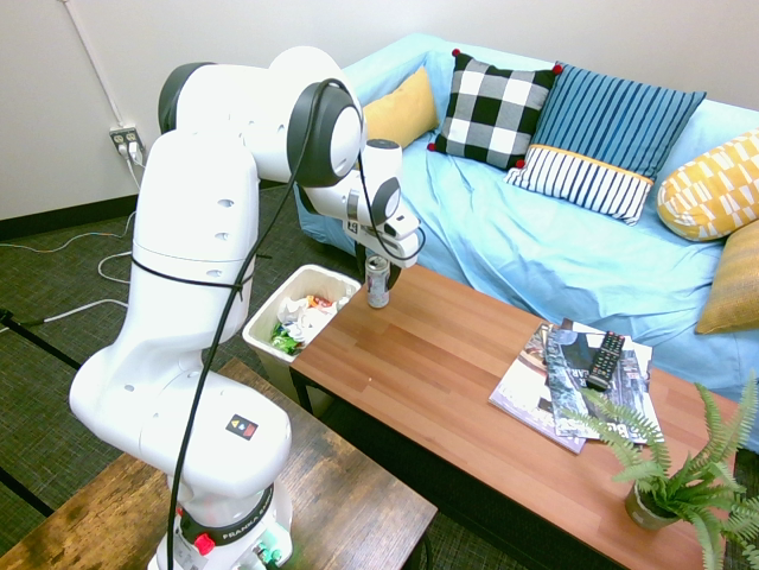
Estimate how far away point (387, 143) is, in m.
0.89
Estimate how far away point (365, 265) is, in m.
1.14
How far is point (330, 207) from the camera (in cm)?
86.8
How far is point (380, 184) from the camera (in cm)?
84.4
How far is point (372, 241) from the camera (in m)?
1.04
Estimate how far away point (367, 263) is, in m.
1.14
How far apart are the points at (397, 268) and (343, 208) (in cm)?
24.9
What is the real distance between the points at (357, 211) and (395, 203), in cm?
8.3
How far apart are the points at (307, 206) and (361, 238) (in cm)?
20.9
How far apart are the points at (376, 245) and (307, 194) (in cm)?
23.4
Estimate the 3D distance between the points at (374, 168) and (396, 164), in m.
0.06
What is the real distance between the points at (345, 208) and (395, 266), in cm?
22.8
